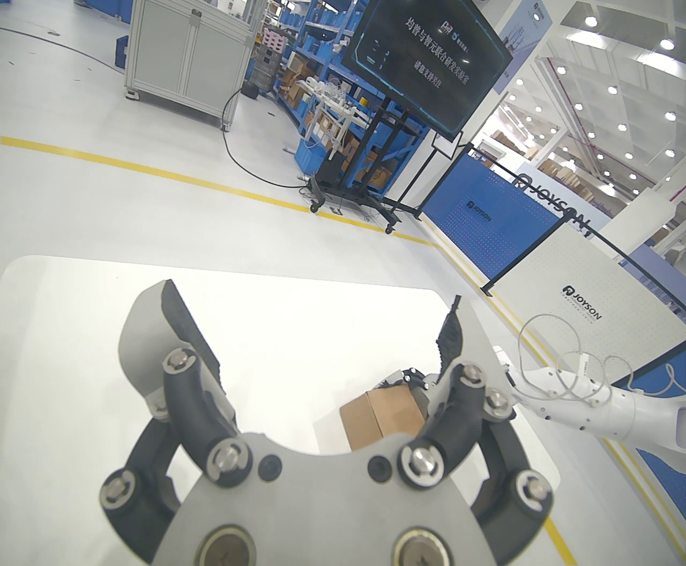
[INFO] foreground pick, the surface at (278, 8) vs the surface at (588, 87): surface at (588, 87)
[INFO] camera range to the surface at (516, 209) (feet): 9.3
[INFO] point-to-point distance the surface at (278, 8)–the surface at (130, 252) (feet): 21.7
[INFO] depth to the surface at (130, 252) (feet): 3.7
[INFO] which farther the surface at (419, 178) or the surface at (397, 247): surface at (419, 178)
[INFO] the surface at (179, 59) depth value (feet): 7.2
